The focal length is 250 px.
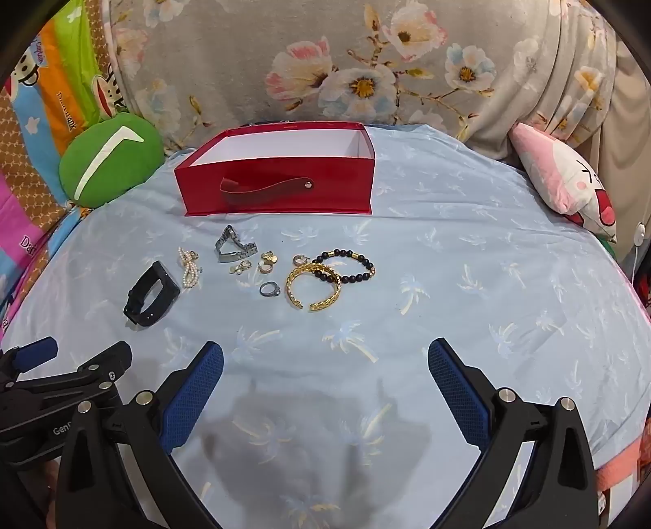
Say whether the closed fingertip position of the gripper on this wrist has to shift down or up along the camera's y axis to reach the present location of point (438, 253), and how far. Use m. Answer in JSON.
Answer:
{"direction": "up", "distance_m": 0.064}

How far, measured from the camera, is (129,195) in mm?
497

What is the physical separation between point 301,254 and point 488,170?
58.5 centimetres

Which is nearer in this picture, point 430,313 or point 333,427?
point 333,427

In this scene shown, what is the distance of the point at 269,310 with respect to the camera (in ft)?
0.84

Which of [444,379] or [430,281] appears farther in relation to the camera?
[430,281]

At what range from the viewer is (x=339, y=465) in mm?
150

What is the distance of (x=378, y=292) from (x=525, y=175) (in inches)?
27.24

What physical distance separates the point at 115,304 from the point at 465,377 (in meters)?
0.39

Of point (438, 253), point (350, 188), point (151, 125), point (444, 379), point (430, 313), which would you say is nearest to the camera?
point (444, 379)

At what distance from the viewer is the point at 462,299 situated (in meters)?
0.26

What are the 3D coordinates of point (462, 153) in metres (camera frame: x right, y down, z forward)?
(0.375, -0.334, 0.571)

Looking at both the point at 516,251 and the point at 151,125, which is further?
the point at 151,125

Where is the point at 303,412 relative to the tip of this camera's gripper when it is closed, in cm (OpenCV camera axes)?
(-2.0, 7.5, 5.3)

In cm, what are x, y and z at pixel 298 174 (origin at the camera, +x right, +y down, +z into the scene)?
(-4.2, -14.3, 34.6)

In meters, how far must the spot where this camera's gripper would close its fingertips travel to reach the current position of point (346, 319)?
0.12

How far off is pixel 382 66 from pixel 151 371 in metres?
0.77

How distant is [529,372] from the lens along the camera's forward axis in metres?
0.19

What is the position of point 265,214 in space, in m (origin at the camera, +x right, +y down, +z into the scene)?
(-0.097, -0.093, 0.381)

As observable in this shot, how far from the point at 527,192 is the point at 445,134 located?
0.976 ft

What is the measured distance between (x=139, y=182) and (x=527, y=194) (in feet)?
3.61

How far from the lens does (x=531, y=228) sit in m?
0.39

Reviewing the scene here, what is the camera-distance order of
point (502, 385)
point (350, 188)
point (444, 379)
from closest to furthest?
point (444, 379)
point (502, 385)
point (350, 188)

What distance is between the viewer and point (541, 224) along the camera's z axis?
401 millimetres

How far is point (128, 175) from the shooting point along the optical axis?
52.6 cm

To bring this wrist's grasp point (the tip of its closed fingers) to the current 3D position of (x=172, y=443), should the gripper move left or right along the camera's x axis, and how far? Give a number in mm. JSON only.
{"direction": "left", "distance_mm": 51}

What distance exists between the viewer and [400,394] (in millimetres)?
191
